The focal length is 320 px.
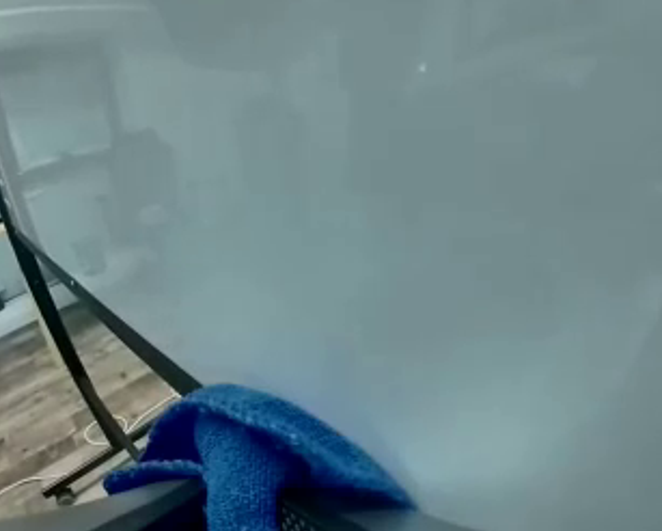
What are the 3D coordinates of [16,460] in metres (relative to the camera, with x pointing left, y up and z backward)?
(1.027, -0.623, -0.632)

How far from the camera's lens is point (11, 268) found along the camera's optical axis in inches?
59.11

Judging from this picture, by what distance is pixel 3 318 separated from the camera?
1.35 metres

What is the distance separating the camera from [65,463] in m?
0.67

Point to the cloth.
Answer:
[251,495]

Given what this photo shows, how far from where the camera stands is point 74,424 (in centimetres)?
81.4

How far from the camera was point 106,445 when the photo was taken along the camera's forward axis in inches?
29.90

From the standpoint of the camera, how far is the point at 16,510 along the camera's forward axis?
1.603ft

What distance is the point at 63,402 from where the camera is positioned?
0.90 meters

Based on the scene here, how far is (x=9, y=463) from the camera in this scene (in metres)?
0.62
